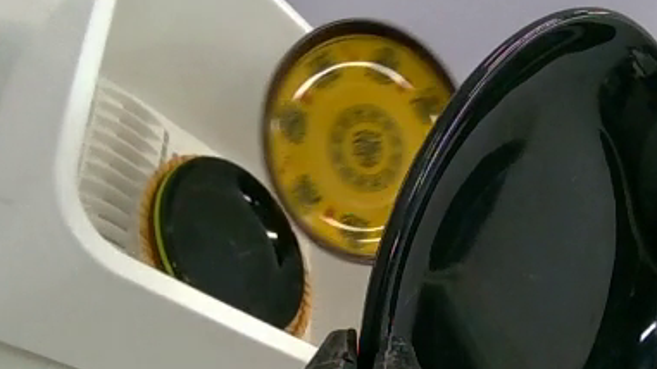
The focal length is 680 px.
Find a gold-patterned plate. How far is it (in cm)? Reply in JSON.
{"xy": [357, 95], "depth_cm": 41.8}
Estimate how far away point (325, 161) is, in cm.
41.6
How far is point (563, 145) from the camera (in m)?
0.188
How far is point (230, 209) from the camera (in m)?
0.531
